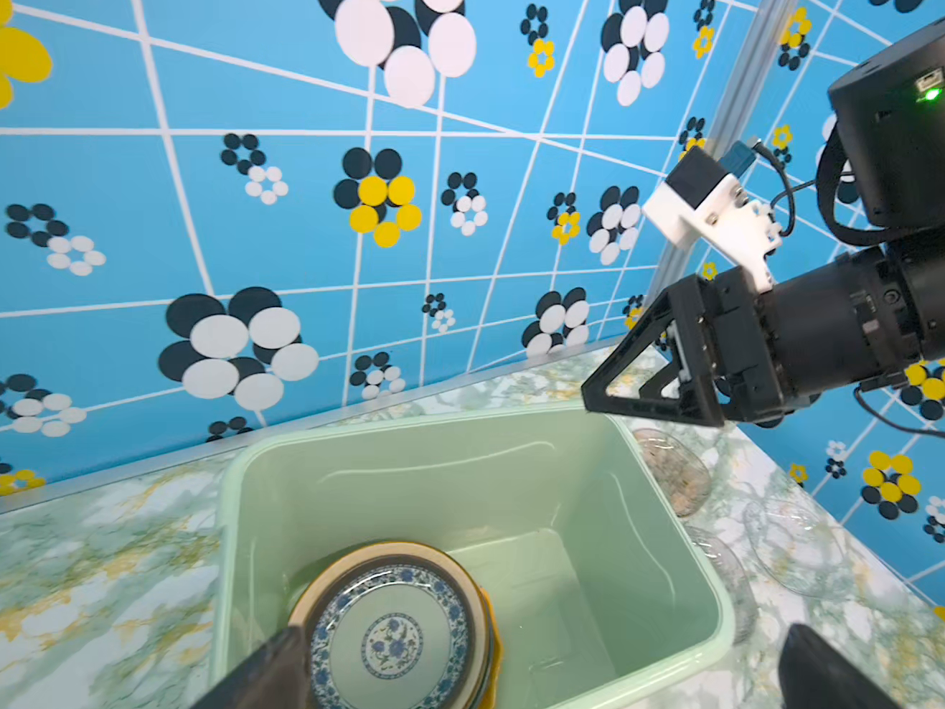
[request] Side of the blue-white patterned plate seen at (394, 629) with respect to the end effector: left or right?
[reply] Left.
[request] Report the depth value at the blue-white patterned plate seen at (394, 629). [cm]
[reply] About 46.1 cm.
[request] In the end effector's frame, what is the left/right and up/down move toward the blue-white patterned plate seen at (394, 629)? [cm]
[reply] Left 13.4 cm and down 32.1 cm.
